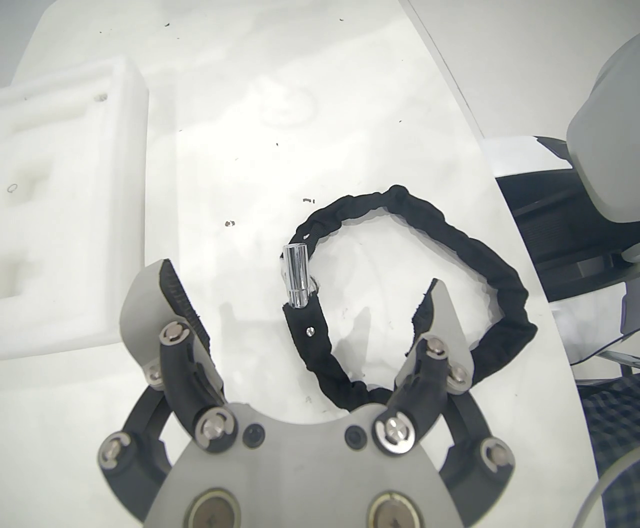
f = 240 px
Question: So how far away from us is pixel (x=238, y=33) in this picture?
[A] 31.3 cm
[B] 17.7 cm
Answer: A

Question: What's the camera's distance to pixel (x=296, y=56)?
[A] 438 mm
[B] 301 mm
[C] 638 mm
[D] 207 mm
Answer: B

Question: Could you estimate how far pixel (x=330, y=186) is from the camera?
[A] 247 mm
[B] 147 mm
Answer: A

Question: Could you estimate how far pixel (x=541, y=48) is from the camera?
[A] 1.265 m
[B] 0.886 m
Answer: A

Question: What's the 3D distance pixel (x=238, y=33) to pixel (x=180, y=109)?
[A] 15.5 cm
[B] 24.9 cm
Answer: A

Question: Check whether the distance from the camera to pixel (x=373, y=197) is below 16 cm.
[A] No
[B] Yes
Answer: A

